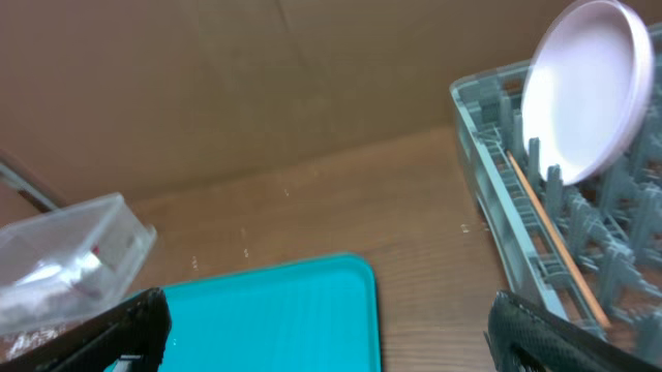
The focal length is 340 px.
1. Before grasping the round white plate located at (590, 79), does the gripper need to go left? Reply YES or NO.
NO.
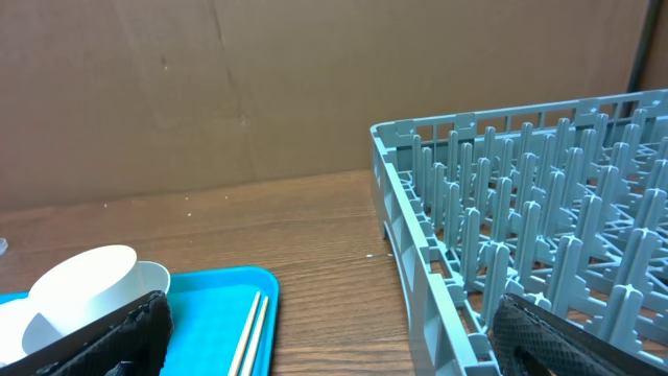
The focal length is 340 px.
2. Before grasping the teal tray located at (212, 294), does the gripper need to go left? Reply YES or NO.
YES.
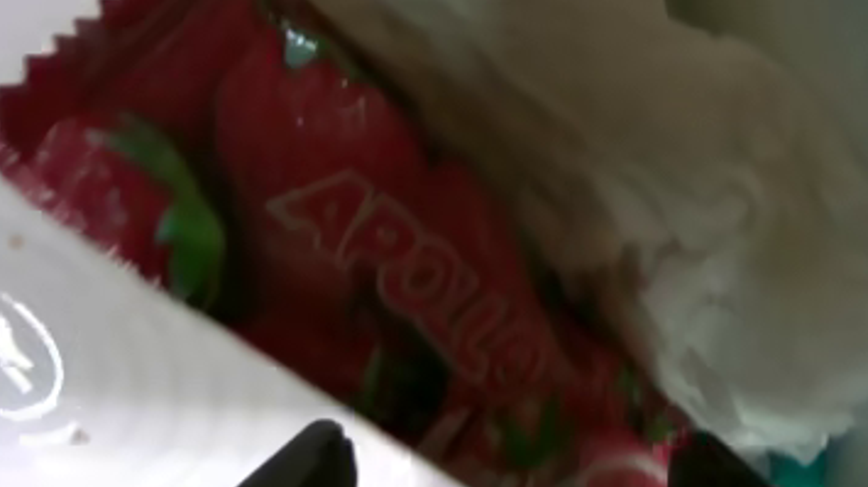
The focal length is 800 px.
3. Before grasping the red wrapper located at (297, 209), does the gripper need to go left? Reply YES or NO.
YES.
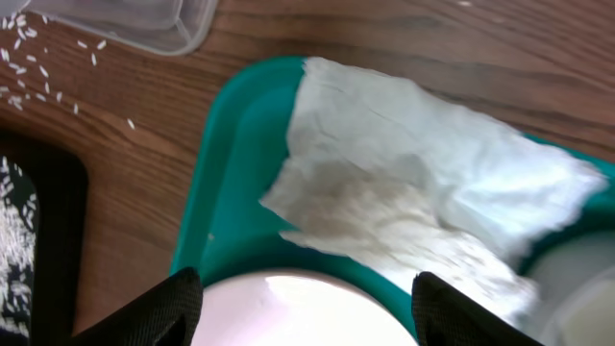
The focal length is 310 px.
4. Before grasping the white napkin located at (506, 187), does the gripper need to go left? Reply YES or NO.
NO.
